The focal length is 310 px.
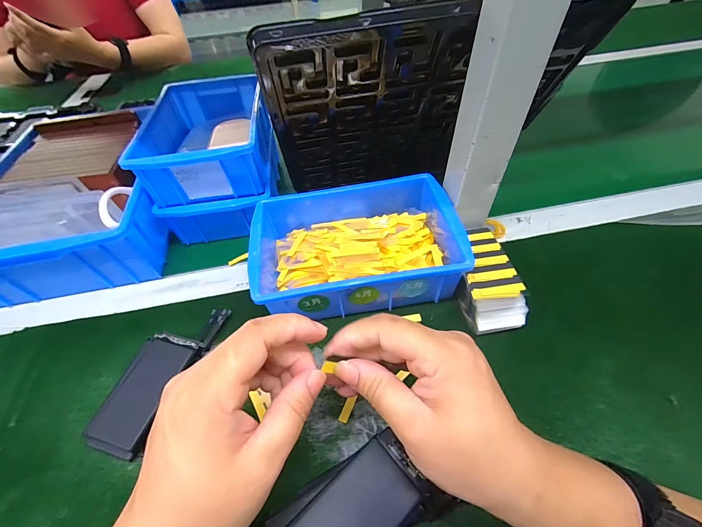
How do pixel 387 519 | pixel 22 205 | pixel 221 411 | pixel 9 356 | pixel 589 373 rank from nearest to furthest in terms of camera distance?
pixel 221 411 < pixel 387 519 < pixel 589 373 < pixel 9 356 < pixel 22 205

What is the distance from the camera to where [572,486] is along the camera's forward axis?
0.477 feet

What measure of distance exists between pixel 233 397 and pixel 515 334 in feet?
0.83

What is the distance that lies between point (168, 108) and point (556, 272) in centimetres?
51.0

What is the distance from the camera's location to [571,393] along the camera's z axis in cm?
25.6

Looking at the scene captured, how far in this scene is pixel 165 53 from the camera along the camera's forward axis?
0.80 meters

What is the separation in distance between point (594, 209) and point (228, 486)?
1.554ft

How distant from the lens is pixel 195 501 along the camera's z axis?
0.404ft

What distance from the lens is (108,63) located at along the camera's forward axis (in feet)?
2.34

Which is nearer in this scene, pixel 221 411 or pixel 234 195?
pixel 221 411

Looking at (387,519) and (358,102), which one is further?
(358,102)

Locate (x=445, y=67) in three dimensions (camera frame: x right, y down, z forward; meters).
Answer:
(0.084, -0.174, 0.278)

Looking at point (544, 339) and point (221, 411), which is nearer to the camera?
point (221, 411)

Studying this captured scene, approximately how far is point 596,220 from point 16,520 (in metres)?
0.61

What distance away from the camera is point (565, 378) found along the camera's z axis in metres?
0.26

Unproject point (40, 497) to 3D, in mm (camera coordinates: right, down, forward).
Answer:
(-236, 178, 238)

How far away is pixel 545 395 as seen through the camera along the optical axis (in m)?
0.26

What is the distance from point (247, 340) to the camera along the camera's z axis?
14.3cm

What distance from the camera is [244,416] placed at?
0.481ft

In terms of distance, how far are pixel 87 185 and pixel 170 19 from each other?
0.70 metres

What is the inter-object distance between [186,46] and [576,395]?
1099 mm

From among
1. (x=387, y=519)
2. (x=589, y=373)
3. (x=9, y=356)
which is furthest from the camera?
(x=9, y=356)

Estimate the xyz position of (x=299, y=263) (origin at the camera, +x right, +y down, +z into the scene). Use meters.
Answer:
(-0.055, 0.000, 0.330)
